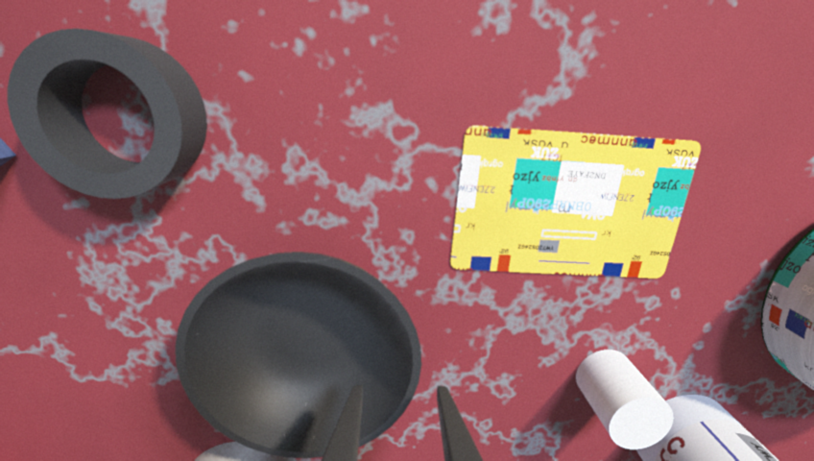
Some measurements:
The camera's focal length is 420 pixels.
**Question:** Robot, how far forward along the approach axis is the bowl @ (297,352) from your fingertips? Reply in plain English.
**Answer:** 32 mm forward.

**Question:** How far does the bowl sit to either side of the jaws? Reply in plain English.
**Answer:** It's 40 mm to the left.

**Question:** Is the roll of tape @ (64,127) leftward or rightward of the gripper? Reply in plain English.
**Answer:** Left, that's it.

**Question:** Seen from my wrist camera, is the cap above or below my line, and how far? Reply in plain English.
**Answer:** Looks like 15 mm down.

